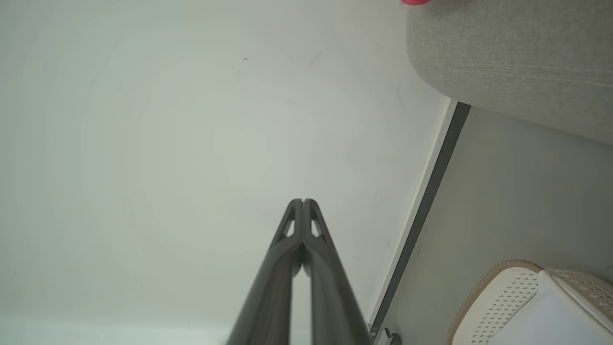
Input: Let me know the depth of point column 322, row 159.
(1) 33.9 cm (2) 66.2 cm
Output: 2
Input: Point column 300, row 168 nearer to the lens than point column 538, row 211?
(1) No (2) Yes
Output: 1
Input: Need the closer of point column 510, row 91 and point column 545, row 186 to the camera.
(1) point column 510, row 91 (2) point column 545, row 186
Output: 1
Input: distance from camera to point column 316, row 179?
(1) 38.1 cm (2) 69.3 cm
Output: 2
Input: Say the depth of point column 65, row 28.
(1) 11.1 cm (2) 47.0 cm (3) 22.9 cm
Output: 2
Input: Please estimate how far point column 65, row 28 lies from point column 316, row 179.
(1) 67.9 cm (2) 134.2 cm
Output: 1
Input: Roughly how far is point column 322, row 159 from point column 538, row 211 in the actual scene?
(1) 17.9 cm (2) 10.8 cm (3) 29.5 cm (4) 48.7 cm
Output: 4
